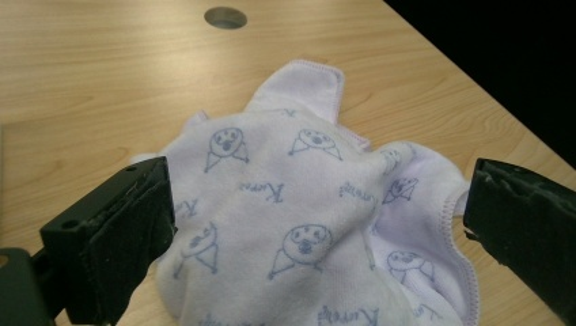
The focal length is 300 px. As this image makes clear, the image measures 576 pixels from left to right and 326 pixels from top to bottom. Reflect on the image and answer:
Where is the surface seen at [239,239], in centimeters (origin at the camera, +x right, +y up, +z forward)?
(-2.1, -3.4, 13.1)

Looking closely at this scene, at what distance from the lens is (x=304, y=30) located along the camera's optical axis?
14.10 inches

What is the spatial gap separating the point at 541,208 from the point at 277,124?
4.85 inches

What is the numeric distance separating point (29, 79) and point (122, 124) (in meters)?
0.092

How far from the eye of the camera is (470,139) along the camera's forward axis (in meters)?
0.293

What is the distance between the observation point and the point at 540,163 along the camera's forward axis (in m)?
0.289

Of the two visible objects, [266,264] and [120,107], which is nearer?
[266,264]

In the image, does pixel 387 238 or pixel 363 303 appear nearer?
pixel 363 303

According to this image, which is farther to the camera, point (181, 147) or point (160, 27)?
point (160, 27)

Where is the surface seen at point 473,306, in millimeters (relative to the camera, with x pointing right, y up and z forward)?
(104, -80, 164)

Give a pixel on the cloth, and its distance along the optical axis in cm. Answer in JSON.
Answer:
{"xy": [306, 209], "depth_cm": 13.6}

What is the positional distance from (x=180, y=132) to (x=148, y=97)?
0.049 meters

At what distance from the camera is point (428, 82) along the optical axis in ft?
1.111

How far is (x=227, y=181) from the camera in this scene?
6.24 inches

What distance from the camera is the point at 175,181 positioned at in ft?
0.553

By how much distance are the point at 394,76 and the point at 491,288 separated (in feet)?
0.749

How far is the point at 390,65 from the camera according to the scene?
34.5 centimetres

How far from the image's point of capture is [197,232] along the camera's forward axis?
13.9 centimetres
